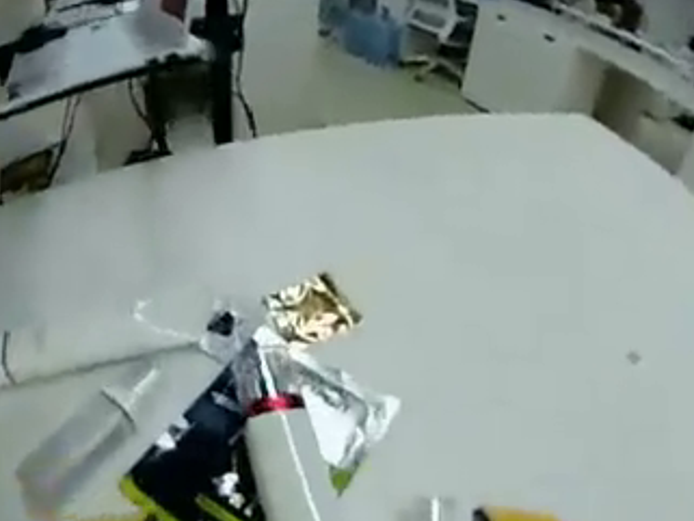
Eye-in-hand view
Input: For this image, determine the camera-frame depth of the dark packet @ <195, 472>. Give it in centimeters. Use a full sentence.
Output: The dark packet @ <195, 472> sits 24.4 cm from the camera.
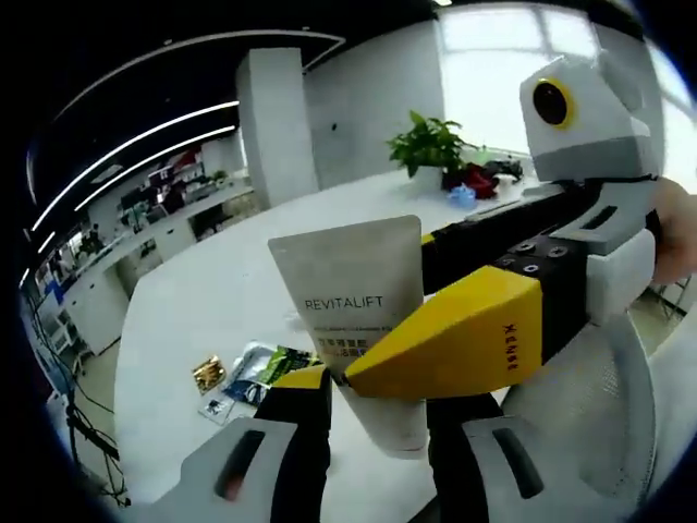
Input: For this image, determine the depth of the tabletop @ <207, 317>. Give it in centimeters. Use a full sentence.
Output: The tabletop @ <207, 317> sits 40.8 cm from the camera.
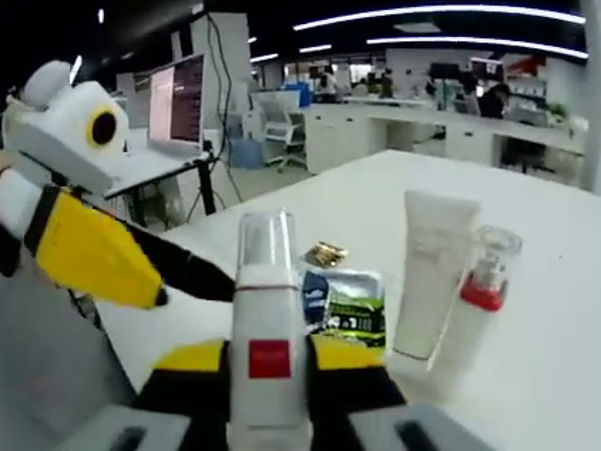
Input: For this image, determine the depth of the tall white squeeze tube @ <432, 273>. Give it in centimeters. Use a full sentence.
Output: The tall white squeeze tube @ <432, 273> sits 21.5 cm from the camera.
